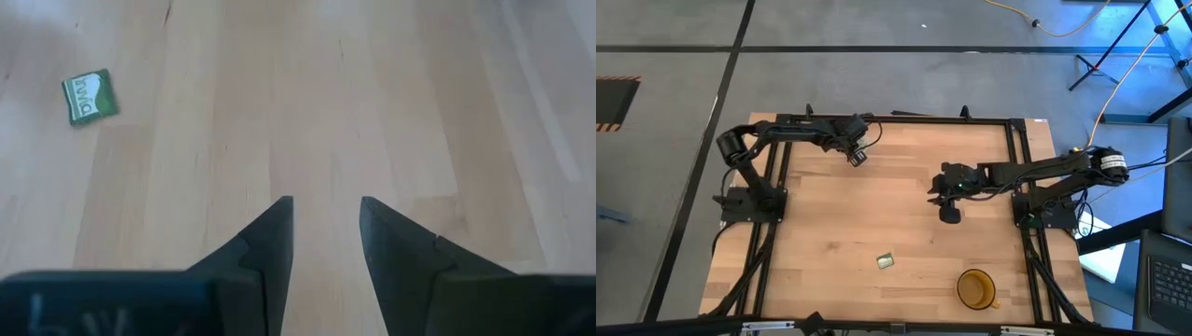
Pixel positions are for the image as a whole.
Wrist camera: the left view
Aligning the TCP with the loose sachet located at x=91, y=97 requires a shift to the left.
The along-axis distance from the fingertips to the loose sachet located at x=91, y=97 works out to 7 inches.
